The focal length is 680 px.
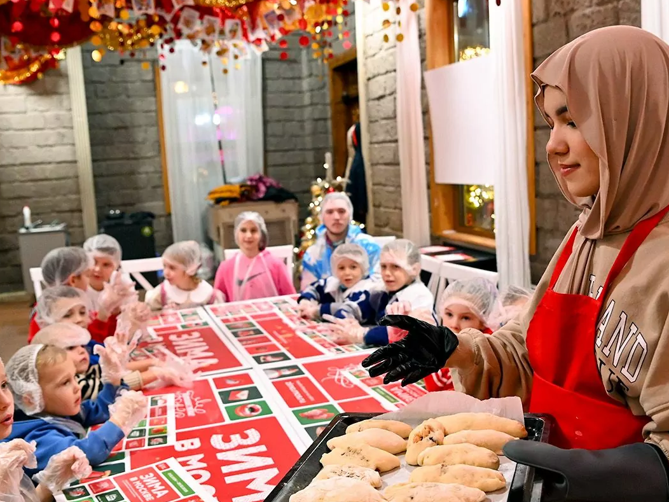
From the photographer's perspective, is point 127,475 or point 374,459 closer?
point 374,459

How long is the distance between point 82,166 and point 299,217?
2.65m

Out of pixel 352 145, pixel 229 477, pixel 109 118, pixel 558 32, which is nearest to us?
pixel 229 477

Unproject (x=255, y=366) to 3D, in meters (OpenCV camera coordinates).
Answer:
(-0.30, 0.45, 2.66)

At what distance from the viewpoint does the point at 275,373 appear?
2.54 meters

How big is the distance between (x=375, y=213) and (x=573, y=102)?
5.43 metres

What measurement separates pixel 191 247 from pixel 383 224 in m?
2.54

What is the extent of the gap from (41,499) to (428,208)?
4241mm

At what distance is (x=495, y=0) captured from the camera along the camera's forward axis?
3.76m

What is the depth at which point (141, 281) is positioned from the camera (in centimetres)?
469

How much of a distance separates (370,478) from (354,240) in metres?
3.22

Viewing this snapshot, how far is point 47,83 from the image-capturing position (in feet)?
27.0

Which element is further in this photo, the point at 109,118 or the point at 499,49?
the point at 109,118

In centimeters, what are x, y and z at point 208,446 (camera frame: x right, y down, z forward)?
(-34, 54, 190)

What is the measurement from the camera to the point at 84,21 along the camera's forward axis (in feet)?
15.7

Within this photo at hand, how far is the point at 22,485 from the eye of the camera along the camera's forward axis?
1.61 metres

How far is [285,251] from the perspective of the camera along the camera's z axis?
489 cm

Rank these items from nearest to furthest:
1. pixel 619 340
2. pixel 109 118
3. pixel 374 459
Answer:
pixel 619 340 < pixel 374 459 < pixel 109 118

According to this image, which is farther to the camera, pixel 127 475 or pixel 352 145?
pixel 352 145

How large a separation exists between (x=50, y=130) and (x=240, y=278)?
4.96 metres

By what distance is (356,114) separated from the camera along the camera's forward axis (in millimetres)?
8150

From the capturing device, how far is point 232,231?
7769 millimetres

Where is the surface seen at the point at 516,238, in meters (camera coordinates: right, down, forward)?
(1.07, -0.07, 3.96)
